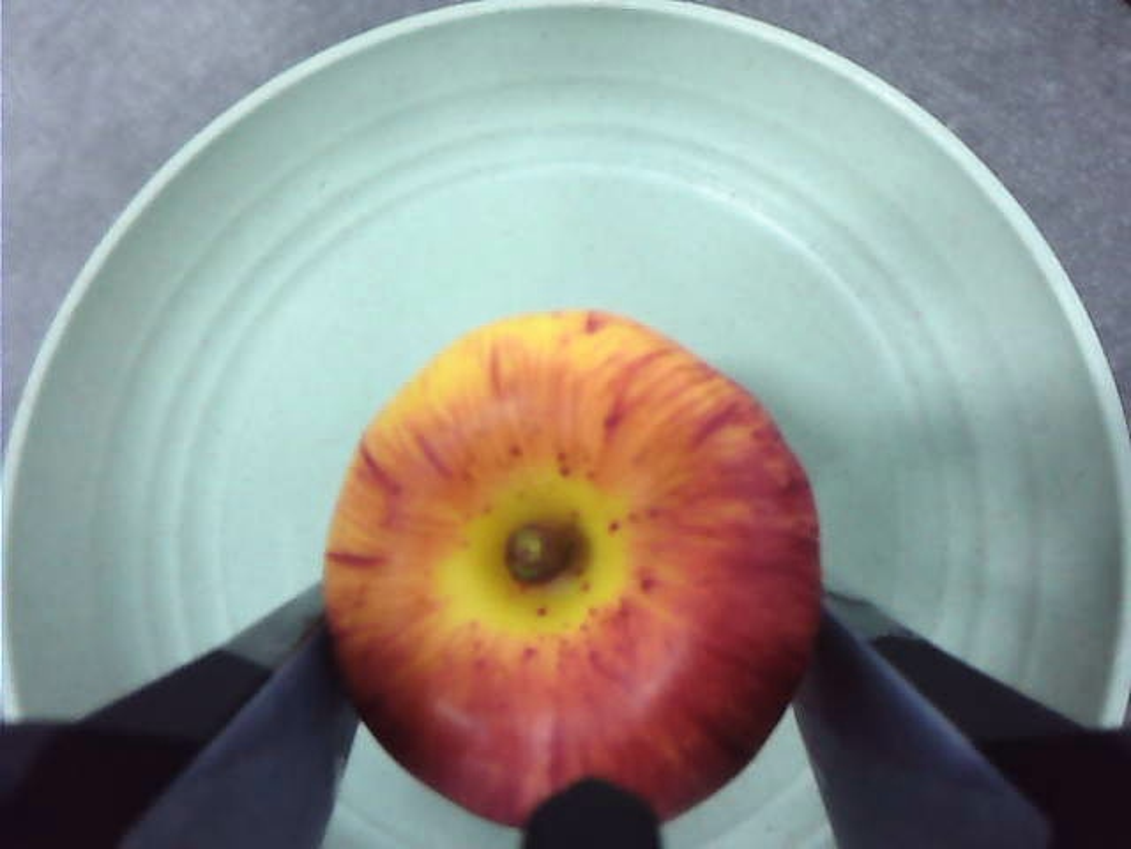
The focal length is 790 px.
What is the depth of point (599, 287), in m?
0.174
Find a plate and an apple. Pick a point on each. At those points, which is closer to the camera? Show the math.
Plate: pixel (684, 168), depth ≈ 17.7 cm
Apple: pixel (575, 565), depth ≈ 9.3 cm
Comparison: 9.3 < 17.7
Answer: apple
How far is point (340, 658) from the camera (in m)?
0.095
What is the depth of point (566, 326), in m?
0.099
